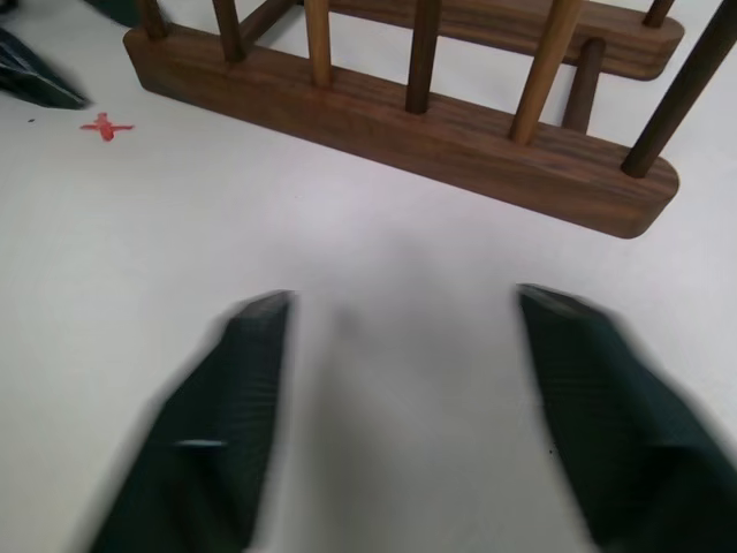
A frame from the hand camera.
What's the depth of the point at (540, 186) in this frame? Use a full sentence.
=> The point at (540, 186) has a depth from the camera of 149 mm.
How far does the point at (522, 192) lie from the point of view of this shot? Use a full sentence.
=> Measured from the camera, the point at (522, 192) is 154 mm away.
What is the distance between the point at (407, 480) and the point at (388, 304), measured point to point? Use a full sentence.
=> Measured point to point, the point at (407, 480) and the point at (388, 304) are 48 mm apart.
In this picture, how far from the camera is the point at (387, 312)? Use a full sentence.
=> In this image, the depth of the point at (387, 312) is roughly 132 mm.
